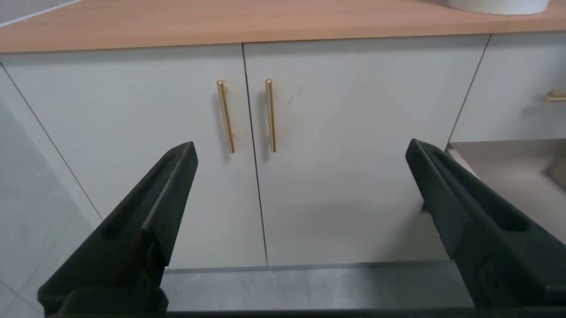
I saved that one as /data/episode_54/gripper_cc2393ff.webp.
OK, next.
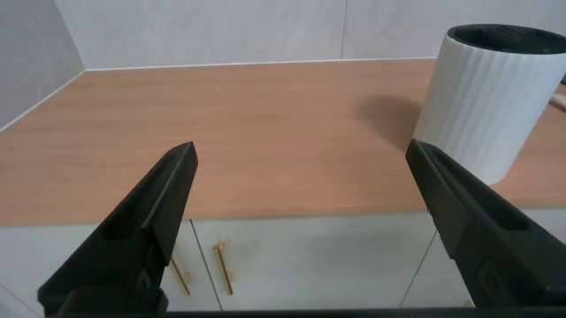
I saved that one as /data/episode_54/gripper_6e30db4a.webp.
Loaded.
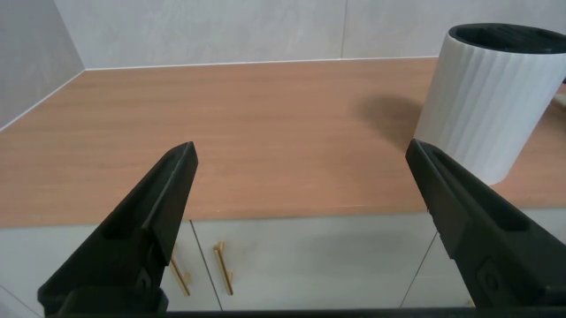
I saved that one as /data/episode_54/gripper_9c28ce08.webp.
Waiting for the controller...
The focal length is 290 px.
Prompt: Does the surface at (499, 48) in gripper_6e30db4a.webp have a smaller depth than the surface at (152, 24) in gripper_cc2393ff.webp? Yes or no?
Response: Yes.

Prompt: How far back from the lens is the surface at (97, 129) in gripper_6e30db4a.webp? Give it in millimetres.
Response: 587 mm.

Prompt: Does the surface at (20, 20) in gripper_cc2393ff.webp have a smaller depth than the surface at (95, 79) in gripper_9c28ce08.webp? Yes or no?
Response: Yes.

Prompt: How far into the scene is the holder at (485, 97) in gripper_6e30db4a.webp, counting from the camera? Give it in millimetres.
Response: 362 mm.

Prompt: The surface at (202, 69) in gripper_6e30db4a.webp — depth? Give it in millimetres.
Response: 849 mm.

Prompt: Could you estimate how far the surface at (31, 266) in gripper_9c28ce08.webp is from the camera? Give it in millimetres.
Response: 468 mm.

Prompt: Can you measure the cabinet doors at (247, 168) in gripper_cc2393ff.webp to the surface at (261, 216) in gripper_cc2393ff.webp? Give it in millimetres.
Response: 165 mm.

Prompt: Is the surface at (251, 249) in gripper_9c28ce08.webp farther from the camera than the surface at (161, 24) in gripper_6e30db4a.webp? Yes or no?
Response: No.

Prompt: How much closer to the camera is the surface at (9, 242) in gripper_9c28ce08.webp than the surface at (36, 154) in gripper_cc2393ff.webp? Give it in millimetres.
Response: 139 mm.

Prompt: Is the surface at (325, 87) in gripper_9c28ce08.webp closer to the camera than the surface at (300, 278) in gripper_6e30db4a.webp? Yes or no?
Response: No.

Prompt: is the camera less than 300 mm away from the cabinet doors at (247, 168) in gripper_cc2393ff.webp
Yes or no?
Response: No.

